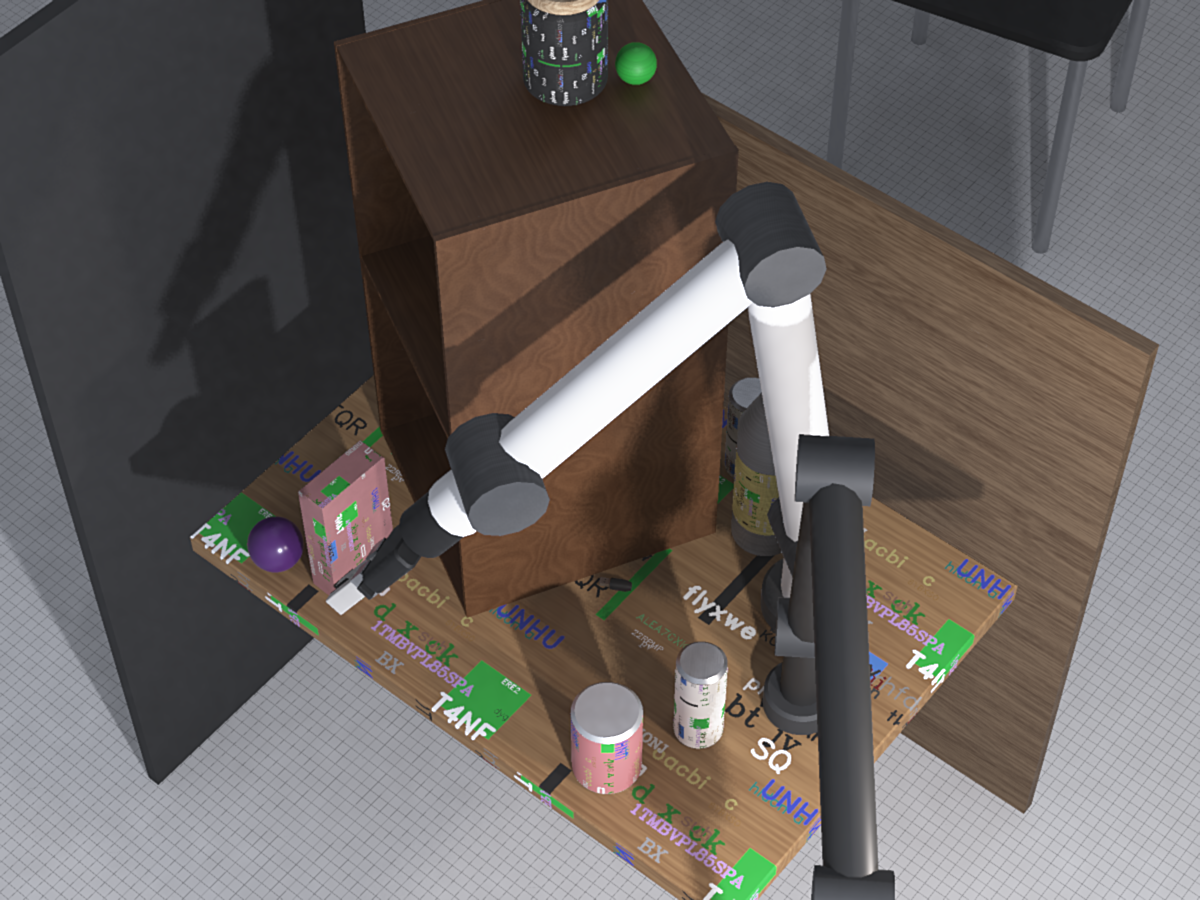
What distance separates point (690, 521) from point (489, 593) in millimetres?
242

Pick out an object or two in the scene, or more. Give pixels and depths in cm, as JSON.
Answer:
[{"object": "plug", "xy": [616, 584], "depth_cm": 267.2}, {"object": "ball", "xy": [275, 544], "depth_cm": 265.2}]

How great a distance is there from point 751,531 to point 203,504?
31.81 inches

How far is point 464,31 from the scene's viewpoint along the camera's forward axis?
2353 mm

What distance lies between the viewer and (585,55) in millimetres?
2237

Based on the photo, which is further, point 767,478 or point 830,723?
point 767,478

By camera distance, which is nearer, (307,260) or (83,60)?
(83,60)

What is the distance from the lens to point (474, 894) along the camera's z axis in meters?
3.295

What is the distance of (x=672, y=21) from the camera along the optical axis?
4.384 m

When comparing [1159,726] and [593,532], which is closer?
[593,532]

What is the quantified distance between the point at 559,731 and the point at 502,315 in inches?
20.15

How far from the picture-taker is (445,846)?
3.341 m

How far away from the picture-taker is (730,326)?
3.076 m

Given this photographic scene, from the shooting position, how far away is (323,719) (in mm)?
3468

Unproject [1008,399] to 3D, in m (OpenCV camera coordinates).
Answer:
(0.476, -0.059, 2.796)

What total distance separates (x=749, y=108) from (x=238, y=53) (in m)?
1.708

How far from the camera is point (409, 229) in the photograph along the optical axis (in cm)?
257.6

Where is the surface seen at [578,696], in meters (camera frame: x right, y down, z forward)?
(-0.022, 0.253, 2.467)
